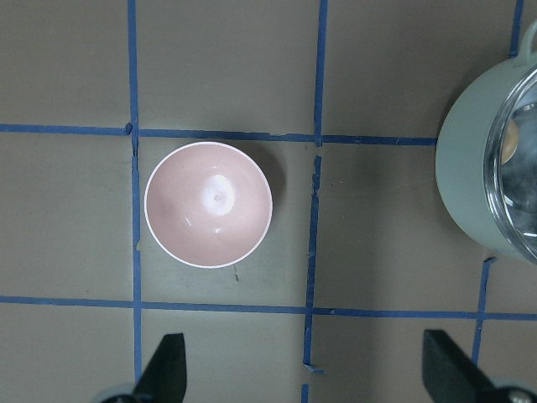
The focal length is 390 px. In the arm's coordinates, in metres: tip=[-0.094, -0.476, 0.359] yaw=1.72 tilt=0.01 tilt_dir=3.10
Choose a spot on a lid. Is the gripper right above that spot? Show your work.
Lid: at (509, 168)
Where the gripper would land: (281, 218)
Gap right in the image ~ 0.274 m
Gap up in the image ~ 0.061 m
Image right, in the arm's axes = (cos(yaw), sin(yaw)) = (cos(1.72), sin(1.72)) = (-0.149, 0.989)
Image up, in the arm's axes = (-sin(yaw), cos(yaw)) = (-0.989, -0.149)
Move = gap right * image right + gap up * image up = 0.274 * (-0.149, 0.989) + 0.061 * (-0.989, -0.149) = (-0.101, 0.262) m
Goal = tip + move = (-0.094, -0.476) + (-0.101, 0.262) = (-0.195, -0.214) m
Length of the move = sqrt((-0.101)**2 + 0.262**2) = 0.281 m
Lined up (within 0.02 m)? 0.281 >= 0.02, so no
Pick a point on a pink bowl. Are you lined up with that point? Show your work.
Pink bowl: at (207, 199)
Where the gripper would land: (281, 218)
Gap right in the image ~ -0.096 m
Gap up in the image ~ 0.029 m
Image right, in the arm's axes = (cos(yaw), sin(yaw)) = (cos(1.72), sin(1.72)) = (-0.149, 0.989)
Image up, in the arm's axes = (-sin(yaw), cos(yaw)) = (-0.989, -0.149)
Move = gap right * image right + gap up * image up = -0.096 * (-0.149, 0.989) + 0.029 * (-0.989, -0.149) = (-0.014, -0.099) m
Goal = tip + move = (-0.094, -0.476) + (-0.014, -0.099) = (-0.108, -0.575) m
Length of the move = sqrt((-0.014)**2 + (-0.099)**2) = 0.100 m
Lined up (within 0.02 m)? 0.100 >= 0.02, so no
